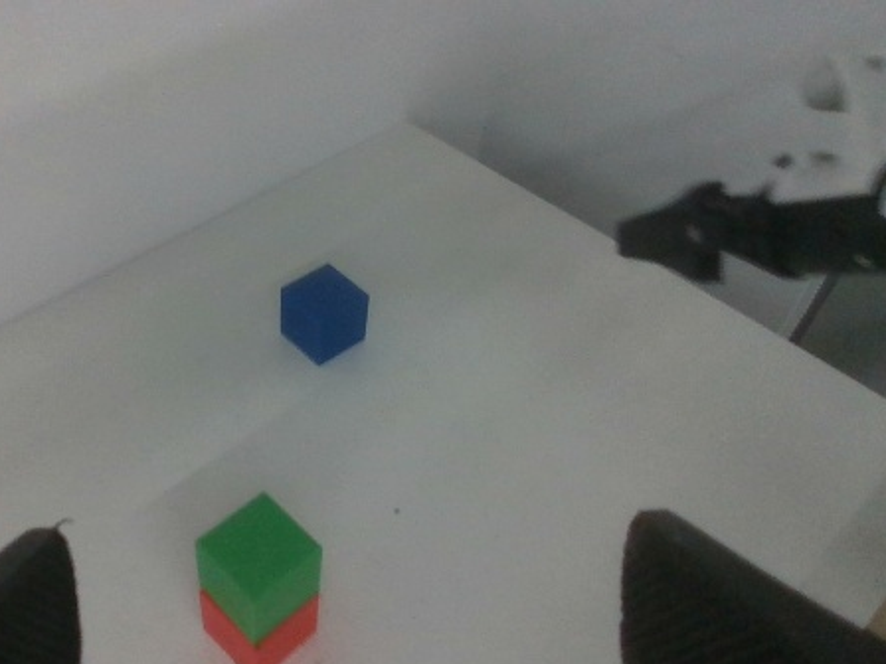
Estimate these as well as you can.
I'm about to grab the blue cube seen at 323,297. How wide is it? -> Approximately 0.075 m
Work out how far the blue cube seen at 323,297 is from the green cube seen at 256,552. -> Approximately 0.278 m
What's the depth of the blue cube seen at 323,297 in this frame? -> Approximately 0.708 m
